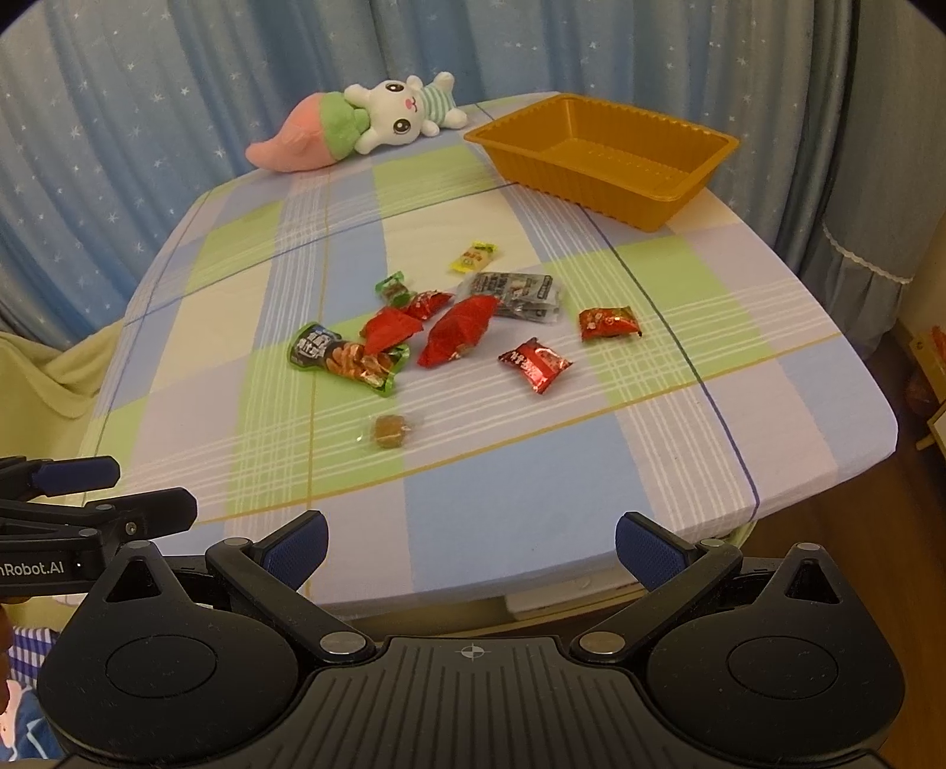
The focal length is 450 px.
To push the green packet at pixel <317, 345> off the nearer of the photo's left and right edges, which side of it do I poke, left or right?
Answer: right
Would pulling the tray at pixel <628, 164> to the right bring it closer to the centre of the photo?
Answer: no
